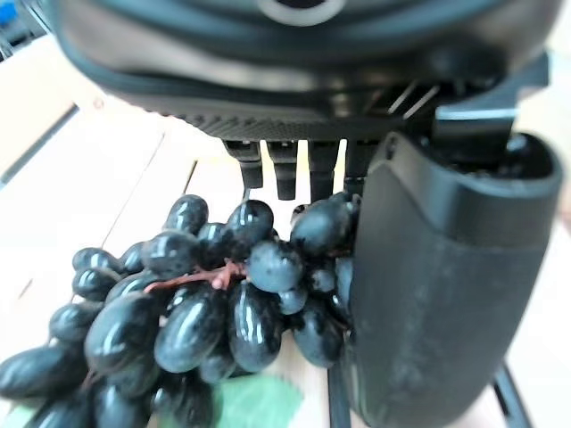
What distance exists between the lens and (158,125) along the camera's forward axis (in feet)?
1.03

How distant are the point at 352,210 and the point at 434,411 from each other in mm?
61

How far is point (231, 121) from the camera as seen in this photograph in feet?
0.22

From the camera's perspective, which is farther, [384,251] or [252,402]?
[252,402]

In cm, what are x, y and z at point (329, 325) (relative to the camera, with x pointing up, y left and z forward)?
(-3.5, -1.0, 9.4)

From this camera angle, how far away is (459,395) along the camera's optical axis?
0.07 meters

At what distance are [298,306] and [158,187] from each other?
204 mm

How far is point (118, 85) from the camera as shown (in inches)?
2.15

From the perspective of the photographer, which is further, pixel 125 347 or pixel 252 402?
pixel 252 402

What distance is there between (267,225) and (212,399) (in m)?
0.07

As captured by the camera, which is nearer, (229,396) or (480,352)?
(480,352)

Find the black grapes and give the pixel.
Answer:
(205, 304)

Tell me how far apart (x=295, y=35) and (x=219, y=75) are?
1.7 cm

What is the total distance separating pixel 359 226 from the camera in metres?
0.07

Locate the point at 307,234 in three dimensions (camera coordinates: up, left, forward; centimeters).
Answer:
(-0.4, -0.3, 9.1)

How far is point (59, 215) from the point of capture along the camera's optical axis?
24.6 cm

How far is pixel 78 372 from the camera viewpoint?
3.59 inches

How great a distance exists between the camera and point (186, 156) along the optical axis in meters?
0.26
